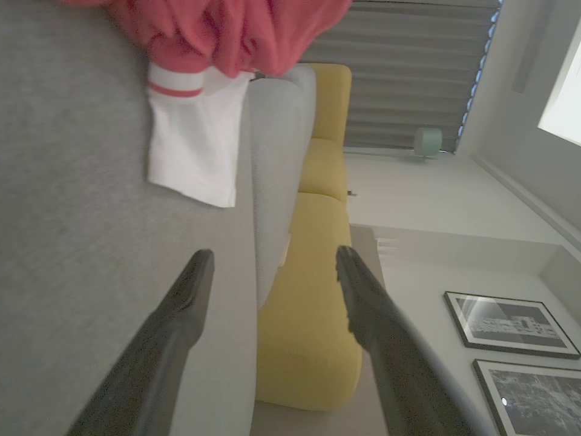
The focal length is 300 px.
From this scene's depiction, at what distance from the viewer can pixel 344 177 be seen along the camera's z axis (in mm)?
2136

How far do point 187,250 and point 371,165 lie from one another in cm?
330.8

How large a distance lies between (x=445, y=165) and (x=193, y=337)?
3836 mm

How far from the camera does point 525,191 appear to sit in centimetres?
274.2

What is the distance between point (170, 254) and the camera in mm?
185

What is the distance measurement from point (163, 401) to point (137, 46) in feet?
0.48

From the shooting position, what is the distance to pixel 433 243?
216.4 centimetres

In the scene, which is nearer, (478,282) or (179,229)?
(179,229)

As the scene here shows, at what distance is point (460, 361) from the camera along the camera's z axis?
1.54m

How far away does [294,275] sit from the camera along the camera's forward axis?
1149 millimetres

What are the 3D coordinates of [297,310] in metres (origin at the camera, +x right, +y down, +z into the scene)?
(0.023, 0.316, 0.992)

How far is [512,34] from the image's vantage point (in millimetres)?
3130

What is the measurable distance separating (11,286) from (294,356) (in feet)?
2.89

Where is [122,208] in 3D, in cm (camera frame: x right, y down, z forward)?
(-8.1, -0.5, 13.8)

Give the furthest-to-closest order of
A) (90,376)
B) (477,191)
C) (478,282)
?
(477,191), (478,282), (90,376)

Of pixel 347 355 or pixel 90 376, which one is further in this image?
pixel 347 355

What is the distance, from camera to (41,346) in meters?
0.10

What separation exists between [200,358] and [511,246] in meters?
2.44

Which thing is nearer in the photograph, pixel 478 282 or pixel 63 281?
pixel 63 281

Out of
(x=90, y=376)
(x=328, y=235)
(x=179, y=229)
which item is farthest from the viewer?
(x=328, y=235)

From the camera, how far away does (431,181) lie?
9.734 ft

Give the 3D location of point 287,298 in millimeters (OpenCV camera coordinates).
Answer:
(-10, 286, 1033)

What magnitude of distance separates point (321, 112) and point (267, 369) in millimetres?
2463
